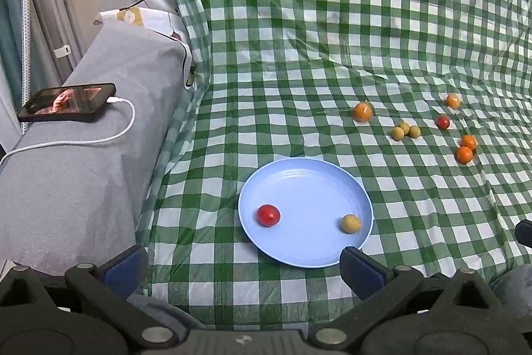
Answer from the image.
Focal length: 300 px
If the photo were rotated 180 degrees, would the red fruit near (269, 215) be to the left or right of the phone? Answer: Left.
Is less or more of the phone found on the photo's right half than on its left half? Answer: Less.
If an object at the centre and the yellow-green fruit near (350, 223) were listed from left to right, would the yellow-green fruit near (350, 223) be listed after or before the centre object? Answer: After.
